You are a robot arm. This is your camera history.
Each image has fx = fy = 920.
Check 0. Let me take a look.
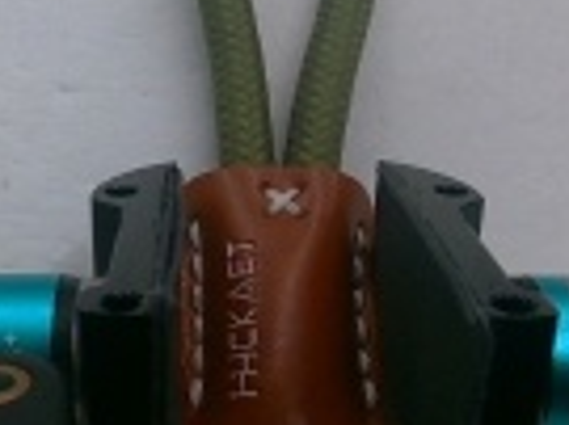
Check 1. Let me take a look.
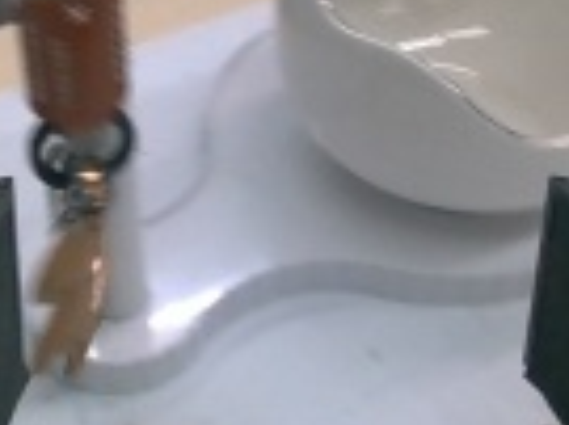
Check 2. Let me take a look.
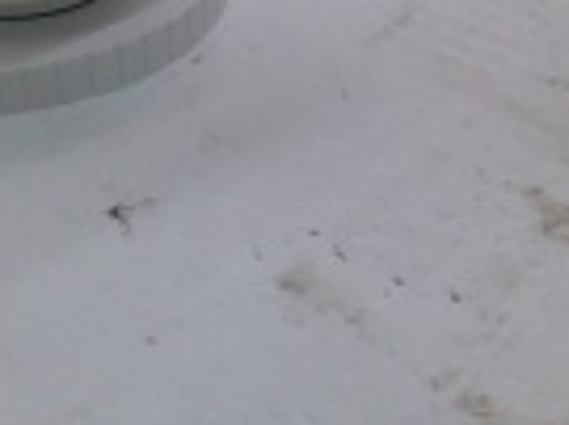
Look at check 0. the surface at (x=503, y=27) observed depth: 13cm
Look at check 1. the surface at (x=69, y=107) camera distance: 22cm
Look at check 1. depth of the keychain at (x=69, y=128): 22cm
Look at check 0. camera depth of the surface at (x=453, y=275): 8cm
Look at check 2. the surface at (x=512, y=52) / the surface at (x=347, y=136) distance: 8cm
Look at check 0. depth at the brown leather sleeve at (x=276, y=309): 9cm
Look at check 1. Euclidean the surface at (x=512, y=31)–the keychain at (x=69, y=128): 20cm
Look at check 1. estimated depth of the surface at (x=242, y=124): 36cm
